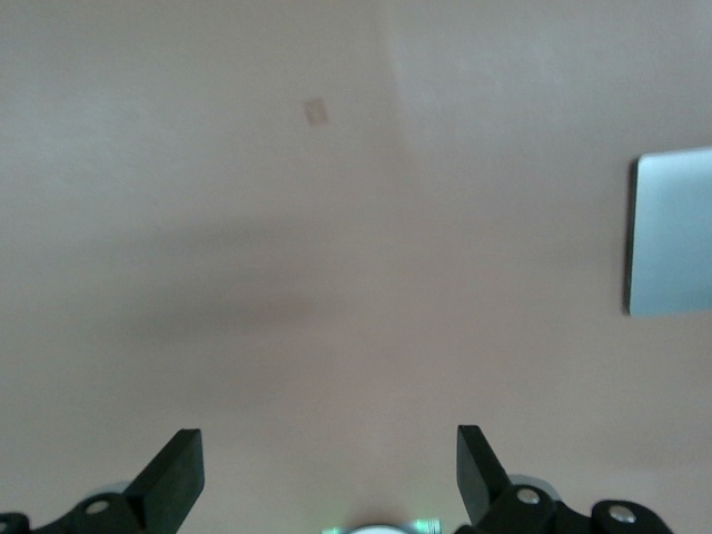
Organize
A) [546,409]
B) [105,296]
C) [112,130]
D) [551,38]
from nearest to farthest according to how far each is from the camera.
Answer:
[551,38] → [112,130] → [105,296] → [546,409]

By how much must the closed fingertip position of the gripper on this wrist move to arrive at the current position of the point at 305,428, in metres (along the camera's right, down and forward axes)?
(-0.070, 0.170, 0.471)

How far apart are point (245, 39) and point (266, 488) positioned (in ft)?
2.07

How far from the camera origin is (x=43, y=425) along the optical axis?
63.8 cm

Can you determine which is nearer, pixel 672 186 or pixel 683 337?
pixel 672 186

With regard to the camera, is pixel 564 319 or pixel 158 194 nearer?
pixel 158 194

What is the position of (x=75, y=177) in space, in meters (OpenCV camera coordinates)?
(-0.357, -0.118, 0.536)

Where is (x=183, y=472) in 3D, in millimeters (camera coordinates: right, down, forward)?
(-55, 63, 134)

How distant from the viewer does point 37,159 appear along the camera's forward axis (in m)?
0.53

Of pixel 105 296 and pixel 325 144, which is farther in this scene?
pixel 105 296

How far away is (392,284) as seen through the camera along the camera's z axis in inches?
22.53

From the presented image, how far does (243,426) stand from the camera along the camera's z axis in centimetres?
63.6

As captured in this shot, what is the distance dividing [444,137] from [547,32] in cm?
16.0

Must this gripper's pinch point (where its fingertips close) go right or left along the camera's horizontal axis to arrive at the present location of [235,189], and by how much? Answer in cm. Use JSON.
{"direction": "left", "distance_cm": 14.5}

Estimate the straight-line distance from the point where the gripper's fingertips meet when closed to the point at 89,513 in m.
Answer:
0.08

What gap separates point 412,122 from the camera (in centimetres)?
51.5

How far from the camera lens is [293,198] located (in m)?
0.54

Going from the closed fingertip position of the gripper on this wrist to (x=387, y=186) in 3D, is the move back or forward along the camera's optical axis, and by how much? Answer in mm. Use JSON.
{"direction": "forward", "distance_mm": 372}

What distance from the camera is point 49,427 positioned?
0.64 metres

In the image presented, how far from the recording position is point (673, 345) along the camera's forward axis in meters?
0.59

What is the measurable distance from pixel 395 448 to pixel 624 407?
0.34m

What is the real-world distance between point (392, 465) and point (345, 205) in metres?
0.40

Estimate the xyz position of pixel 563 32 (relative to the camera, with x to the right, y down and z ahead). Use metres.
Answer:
(0.232, -0.272, 0.486)

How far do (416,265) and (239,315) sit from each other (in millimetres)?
248

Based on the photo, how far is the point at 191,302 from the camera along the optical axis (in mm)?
581

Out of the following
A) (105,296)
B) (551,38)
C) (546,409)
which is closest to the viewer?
(551,38)

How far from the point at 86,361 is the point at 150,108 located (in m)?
0.36
